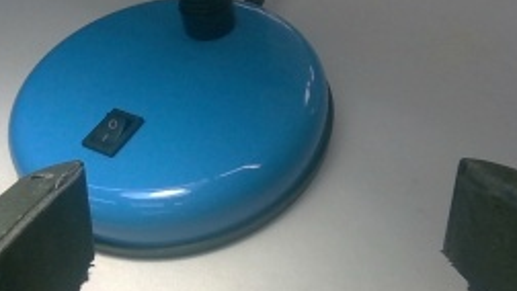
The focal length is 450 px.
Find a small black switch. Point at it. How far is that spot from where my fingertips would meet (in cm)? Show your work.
Where the fingertips would meet: at (272, 214), depth ≈ 11.2 cm
Small black switch: at (117, 126), depth ≈ 17.2 cm
Ahead = object depth − fingertip depth = 17.2 − 11.2 = 6.0 cm
Right of the fingertips ≈ -5.5 cm
Down from the fingertips ≈ -3.0 cm
Distance = √(ahead² + right² + down²) = √(6.0² + (-5.5)² + (-3.0)²) = 8.7 cm
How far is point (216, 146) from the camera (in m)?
0.164
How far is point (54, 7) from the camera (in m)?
0.275
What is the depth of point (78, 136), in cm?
17.2
